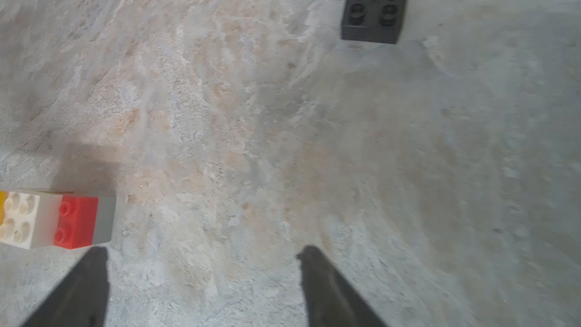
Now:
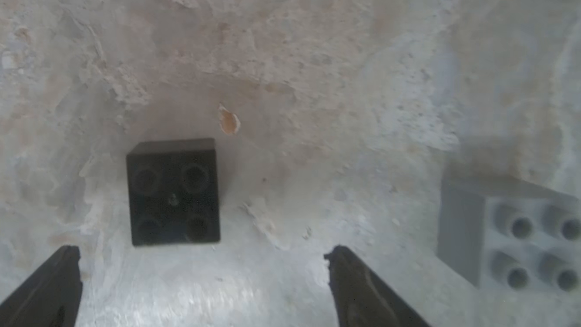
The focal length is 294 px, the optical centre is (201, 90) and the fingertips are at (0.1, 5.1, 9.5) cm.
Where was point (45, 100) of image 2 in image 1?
out of view
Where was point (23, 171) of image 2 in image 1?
[275, 4]
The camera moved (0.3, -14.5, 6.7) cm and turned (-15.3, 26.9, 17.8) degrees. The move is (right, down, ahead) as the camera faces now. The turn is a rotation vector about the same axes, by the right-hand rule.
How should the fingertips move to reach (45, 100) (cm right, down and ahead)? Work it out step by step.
Match in image 1: out of view, so can't triangulate
Estimated depth ~ 12.1 cm
Right of the camera = (x - centre x) * depth / focal length = (45 - 201) * 12.1 / 294 = -6.4 cm
Down from the camera = (y - centre y) * depth / focal length = (100 - 90) * 12.1 / 294 = 0.4 cm
Offset = (right, down, depth) - fingertips = (-6.4, 0.4, 12.1) - (0.1, 5.1, 9.5) = (-6.5, -4.7, 2.6) cm
Between the fingers? no
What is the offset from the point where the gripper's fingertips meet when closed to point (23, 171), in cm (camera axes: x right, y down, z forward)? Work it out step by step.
Match in image 1: (275, 4)
Lens distortion: small
Corrected for the turn = (275, 4) rotated by (15.3, -26.9, -17.8) degrees = (88, -92)
Parallax in y = -92 - 171 = -263 px
Pixels from centre = -92 - 90 = -182 px
Depth = (focal length * move down - pixels from centre * move ahead) / parallax = (294 * (-14.5) - (-182) * 6.7) / (-263) = (-4263 - (-1219.4)) / (-263) = -3043.6 / (-263) = 11.6 cm
Right of the camera ~ -7.0 cm
Down from the camera ~ 3.0 cm
Offset = (right, down, depth) - fingertips = (-7.0, 3.0, 11.6) - (0.1, 5.1, 9.5) = (-7.1, -2.1, 2.1) cm
Between the fingers? no
